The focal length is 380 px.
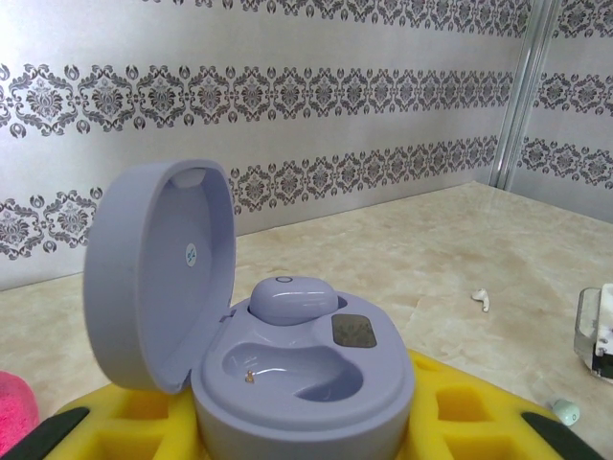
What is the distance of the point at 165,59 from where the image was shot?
0.431 m

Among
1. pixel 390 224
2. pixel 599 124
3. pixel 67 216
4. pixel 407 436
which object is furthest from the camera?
pixel 599 124

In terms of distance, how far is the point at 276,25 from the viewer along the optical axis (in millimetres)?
487

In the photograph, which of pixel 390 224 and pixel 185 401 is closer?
pixel 185 401

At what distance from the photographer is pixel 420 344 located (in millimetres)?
367

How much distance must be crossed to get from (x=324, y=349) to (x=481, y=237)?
595mm

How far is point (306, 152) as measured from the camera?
1.930ft

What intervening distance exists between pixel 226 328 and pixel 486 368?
13.21 inches

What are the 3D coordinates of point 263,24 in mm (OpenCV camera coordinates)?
(-50, -263, 478)

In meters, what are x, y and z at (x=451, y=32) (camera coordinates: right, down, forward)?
(0.266, -0.353, 0.664)

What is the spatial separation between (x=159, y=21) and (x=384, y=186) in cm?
46.1

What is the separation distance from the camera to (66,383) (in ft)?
1.023

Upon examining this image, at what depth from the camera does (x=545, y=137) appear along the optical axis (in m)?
0.823

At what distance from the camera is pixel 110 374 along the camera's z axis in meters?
0.056

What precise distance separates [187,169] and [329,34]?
539 millimetres

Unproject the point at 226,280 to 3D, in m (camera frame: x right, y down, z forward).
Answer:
(-0.021, 0.014, 0.103)

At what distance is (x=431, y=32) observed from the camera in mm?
639

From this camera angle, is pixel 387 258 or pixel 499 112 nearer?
pixel 387 258

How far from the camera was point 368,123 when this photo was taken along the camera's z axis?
635mm

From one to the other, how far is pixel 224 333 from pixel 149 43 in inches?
17.18

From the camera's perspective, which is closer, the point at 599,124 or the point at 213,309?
the point at 213,309

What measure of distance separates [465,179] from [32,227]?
0.819 m

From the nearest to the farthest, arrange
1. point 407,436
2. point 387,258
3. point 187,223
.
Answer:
point 407,436 < point 187,223 < point 387,258
